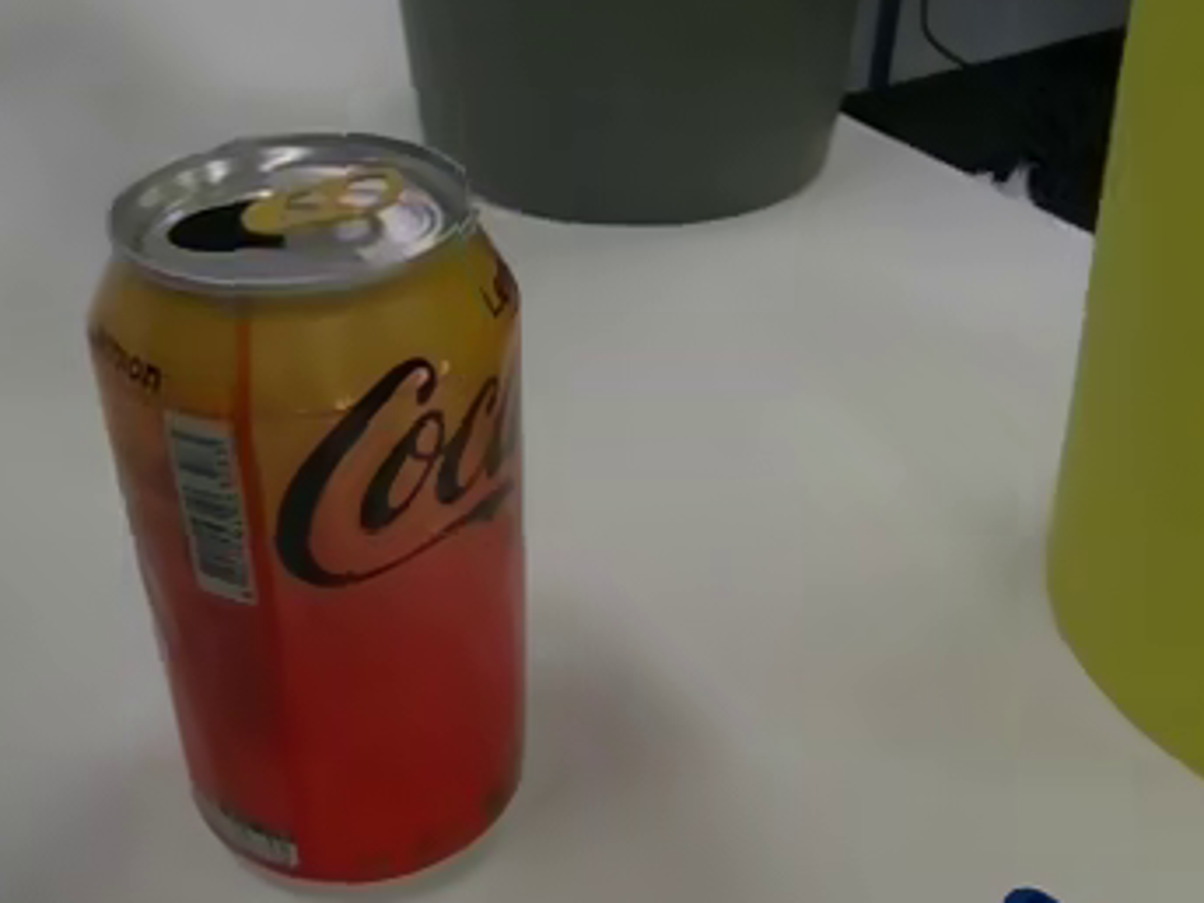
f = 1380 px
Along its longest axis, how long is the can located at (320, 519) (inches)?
I'd say 5.0 in.
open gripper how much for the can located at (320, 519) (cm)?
The can located at (320, 519): about 6.1 cm.
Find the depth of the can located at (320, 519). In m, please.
The depth is 0.197 m.
